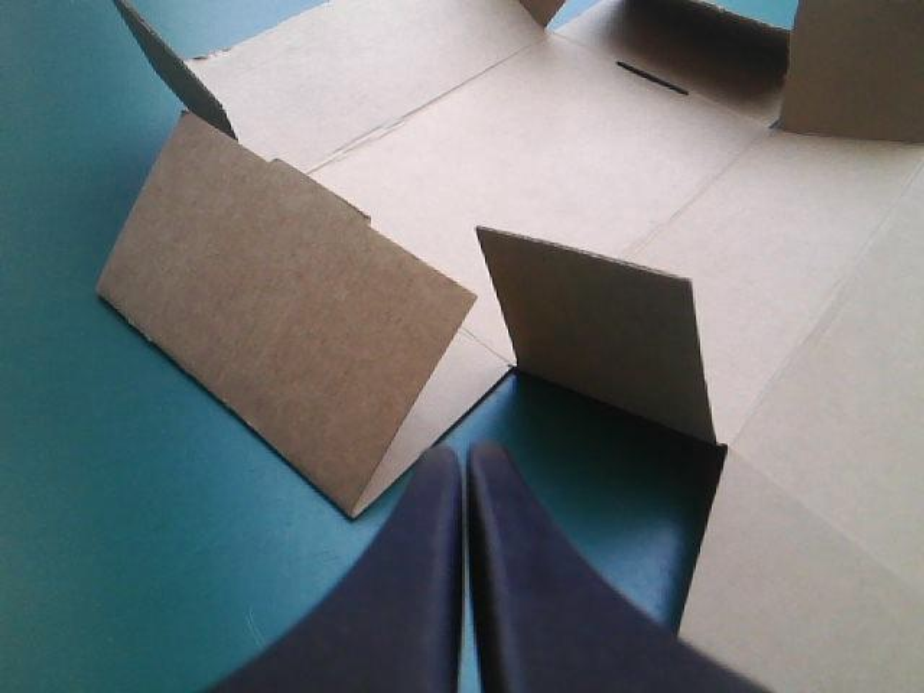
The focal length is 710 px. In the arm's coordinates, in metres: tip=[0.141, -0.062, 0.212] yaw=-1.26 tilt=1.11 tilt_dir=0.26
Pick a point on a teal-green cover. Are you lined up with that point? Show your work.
Teal-green cover: pixel (87, 506)
Going straight down, the gripper lands: below the image
Offset right in the image: about -0.134 m
Offset up in the image: about 0.080 m
Image right, in the arm's axes = (cos(yaw), sin(yaw)) = (cos(-1.26), sin(-1.26)) = (0.306, -0.952)
Image up, in the arm's axes = (-sin(yaw), cos(yaw)) = (0.952, 0.306)
Move = offset right * image right + offset up * image up = -0.134 * (0.306, -0.952) + 0.080 * (0.952, 0.306) = (0.035, 0.152) m
Target = tip + move = (0.141, -0.062) + (0.035, 0.152) = (0.176, 0.090) m
Distance to move = sqrt(0.035^2 + 0.152^2) = 0.156 m
Lined up (within 0.02 m)? 0.156 >= 0.02, so no
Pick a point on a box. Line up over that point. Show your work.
Box: pixel (578, 145)
Going straight down, the gripper lands: below the image
Offset right in the image: about 0.096 m
Offset up in the image: about 0.336 m
Image right, in the arm's axes = (cos(yaw), sin(yaw)) = (cos(-1.26), sin(-1.26)) = (0.306, -0.952)
Image up, in the arm's axes = (-sin(yaw), cos(yaw)) = (0.952, 0.306)
Move = offset right * image right + offset up * image up = 0.096 * (0.306, -0.952) + 0.336 * (0.952, 0.306) = (0.349, 0.011) m
Target = tip + move = (0.141, -0.062) + (0.349, 0.011) = (0.490, -0.051) m
Distance to move = sqrt(0.349^2 + 0.011^2) = 0.349 m
Lined up to begin with (within 0.02 m)? 0.349 >= 0.02, so no
